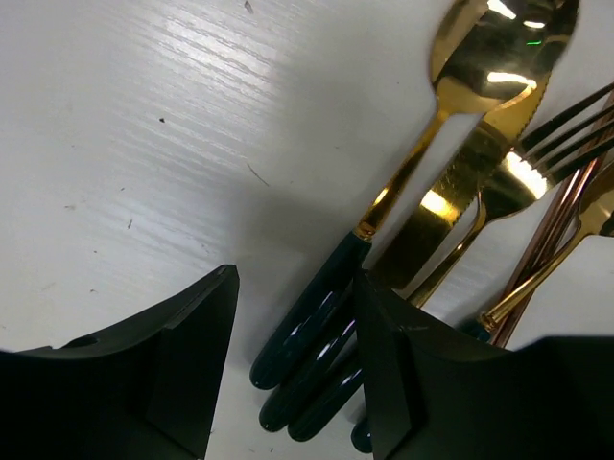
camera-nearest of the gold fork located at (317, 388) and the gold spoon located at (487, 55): the gold spoon
